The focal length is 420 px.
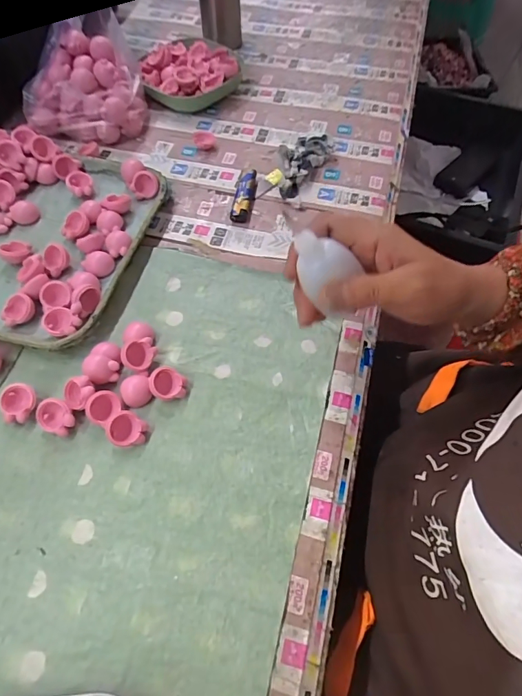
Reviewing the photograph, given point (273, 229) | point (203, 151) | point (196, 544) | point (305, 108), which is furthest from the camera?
point (305, 108)

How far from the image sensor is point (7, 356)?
1.288 feet

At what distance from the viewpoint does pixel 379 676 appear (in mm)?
322

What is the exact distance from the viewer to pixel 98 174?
508mm

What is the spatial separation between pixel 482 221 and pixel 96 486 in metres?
0.823

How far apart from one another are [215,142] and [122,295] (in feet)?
0.854

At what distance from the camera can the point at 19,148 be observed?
476 mm

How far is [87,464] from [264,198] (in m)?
0.351

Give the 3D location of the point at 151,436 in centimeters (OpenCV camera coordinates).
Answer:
(-9.3, 7.6, 35.5)

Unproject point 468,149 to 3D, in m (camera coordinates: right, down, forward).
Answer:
(0.468, -0.448, 0.938)

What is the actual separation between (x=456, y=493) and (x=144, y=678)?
0.236 meters

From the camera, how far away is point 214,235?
18.72 inches

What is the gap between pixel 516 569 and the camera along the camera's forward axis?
7.87 inches

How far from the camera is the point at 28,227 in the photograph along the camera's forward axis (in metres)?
0.472

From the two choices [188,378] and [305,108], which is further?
[305,108]

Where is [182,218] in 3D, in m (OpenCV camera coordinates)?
(-0.091, -0.150, 0.484)

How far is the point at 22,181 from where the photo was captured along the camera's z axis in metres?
0.482

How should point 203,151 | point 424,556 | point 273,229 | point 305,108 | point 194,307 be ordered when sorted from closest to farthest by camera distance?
point 424,556 < point 194,307 < point 273,229 < point 203,151 < point 305,108

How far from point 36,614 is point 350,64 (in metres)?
0.802

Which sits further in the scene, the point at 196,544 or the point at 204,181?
the point at 204,181

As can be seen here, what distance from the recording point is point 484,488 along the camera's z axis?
236 mm

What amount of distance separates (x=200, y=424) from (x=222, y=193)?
0.289 m
